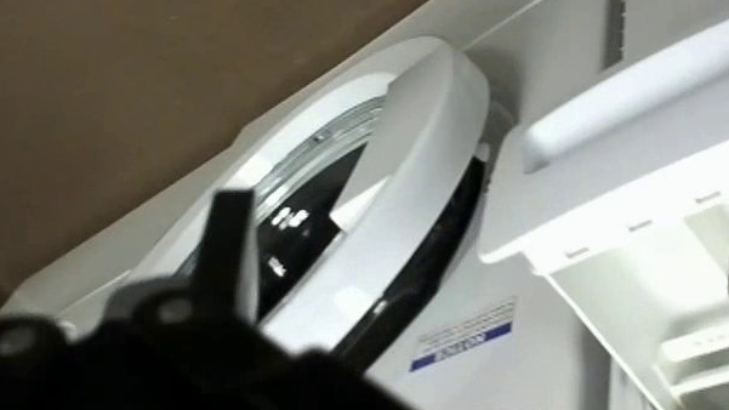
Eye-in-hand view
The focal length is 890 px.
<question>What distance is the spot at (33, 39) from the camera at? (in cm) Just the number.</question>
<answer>150.3</answer>
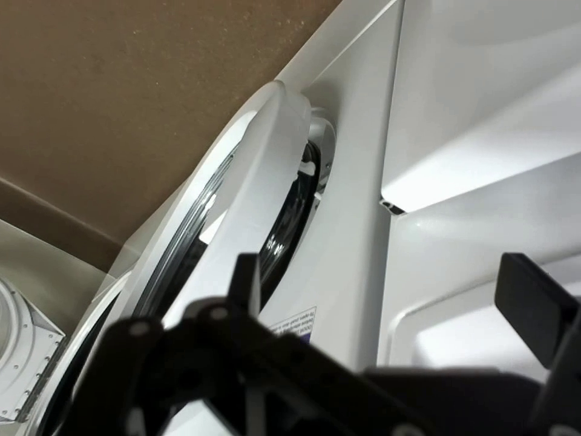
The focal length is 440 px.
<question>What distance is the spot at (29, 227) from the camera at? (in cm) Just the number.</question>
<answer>167.8</answer>
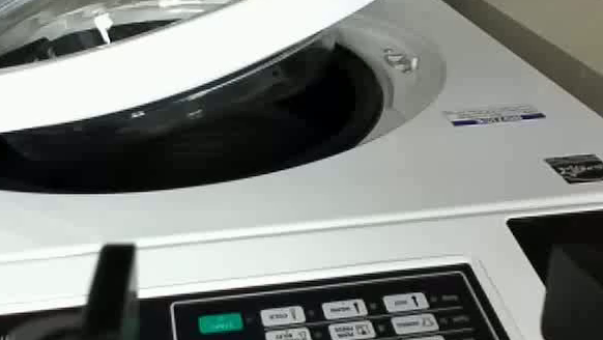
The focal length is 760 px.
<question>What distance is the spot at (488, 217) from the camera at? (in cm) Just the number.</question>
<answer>47.1</answer>
